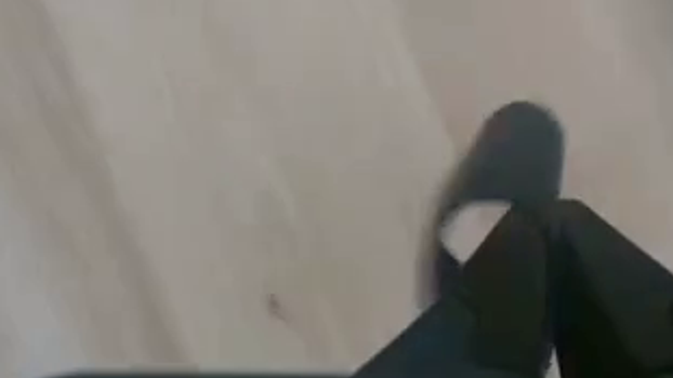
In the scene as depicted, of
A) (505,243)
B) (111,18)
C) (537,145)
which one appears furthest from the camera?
(111,18)

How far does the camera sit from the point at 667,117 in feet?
0.586

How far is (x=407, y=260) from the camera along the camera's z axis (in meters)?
0.194

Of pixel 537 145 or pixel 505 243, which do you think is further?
pixel 537 145

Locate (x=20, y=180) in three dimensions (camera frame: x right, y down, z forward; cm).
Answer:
(-8.6, -0.3, 21.5)

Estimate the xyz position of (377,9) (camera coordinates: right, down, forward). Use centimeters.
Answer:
(1.2, -5.0, 19.3)

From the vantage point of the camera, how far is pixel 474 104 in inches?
7.44

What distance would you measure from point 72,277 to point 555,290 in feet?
0.529

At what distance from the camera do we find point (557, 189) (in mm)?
185

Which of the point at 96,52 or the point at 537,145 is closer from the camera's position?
the point at 537,145

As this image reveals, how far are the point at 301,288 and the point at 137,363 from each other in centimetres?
5.0

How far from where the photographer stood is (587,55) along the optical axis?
18.2 cm

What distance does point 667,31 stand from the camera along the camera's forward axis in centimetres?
17.7

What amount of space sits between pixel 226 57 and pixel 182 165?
0.106 ft

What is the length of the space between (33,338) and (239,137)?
0.079m

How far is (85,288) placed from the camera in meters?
0.213

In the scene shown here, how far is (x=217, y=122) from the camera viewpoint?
20.3 cm
